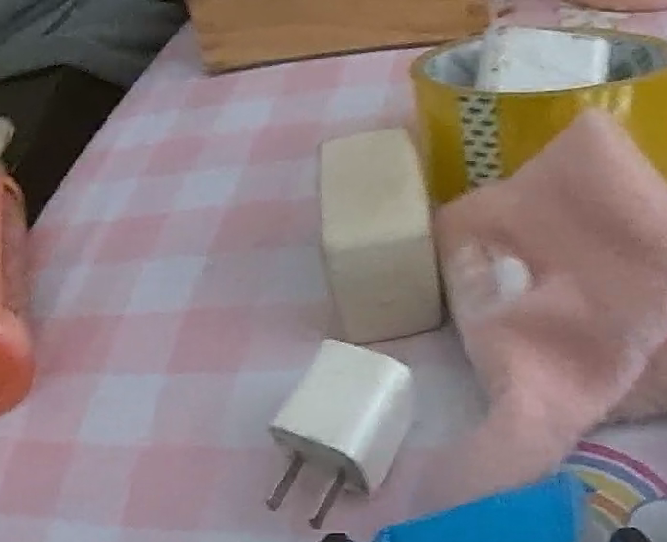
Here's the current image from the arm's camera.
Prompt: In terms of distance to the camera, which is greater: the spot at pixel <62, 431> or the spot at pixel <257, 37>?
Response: I'd go with the spot at pixel <257, 37>.

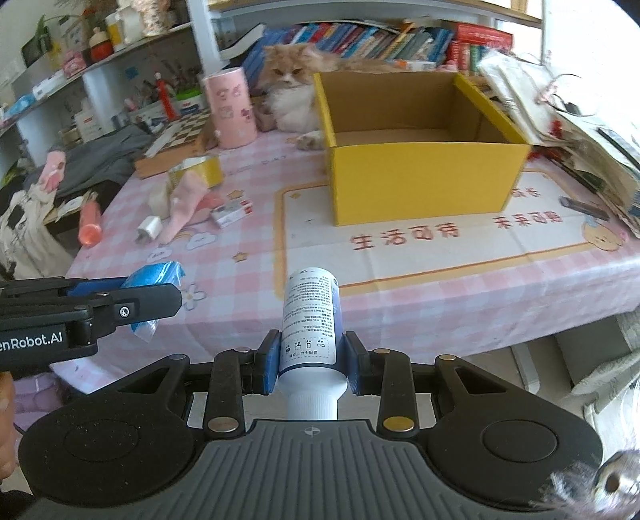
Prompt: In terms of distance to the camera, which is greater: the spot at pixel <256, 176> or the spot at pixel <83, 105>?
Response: I'd go with the spot at pixel <83, 105>.

